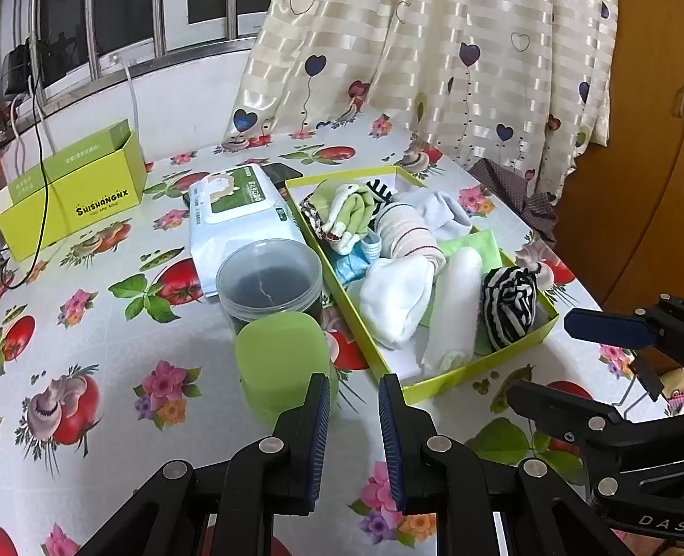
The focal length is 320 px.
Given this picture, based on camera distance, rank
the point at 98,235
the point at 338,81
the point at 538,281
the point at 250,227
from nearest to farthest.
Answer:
the point at 250,227
the point at 538,281
the point at 98,235
the point at 338,81

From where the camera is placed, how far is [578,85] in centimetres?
54.6

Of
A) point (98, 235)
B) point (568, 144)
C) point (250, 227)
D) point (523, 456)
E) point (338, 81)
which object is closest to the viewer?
point (523, 456)

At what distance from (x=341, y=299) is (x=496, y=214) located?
246 millimetres

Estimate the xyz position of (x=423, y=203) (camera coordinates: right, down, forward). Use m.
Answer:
(0.079, -0.073, 0.297)

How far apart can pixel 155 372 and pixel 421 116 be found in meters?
0.68

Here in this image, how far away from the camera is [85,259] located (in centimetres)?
31.3

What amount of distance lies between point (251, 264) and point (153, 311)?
123mm

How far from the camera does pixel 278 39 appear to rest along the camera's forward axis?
458 millimetres

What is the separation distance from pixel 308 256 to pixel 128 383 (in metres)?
0.17

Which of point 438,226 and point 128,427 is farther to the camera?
point 438,226

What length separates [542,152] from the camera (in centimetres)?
73.8

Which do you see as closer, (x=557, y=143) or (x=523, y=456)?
(x=523, y=456)

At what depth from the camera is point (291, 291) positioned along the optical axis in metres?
0.19

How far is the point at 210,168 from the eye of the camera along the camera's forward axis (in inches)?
19.52

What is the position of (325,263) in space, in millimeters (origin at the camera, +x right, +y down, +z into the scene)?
(-13, -11, 252)

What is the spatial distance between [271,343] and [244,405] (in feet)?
0.22

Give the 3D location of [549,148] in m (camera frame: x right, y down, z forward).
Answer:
(0.588, -0.388, 0.716)

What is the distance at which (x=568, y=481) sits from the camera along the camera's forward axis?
13.9 cm

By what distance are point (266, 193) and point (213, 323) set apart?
12.2 centimetres

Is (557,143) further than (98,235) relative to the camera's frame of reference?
Yes

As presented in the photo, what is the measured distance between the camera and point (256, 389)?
0.14 m

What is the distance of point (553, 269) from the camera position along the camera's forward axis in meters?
0.29
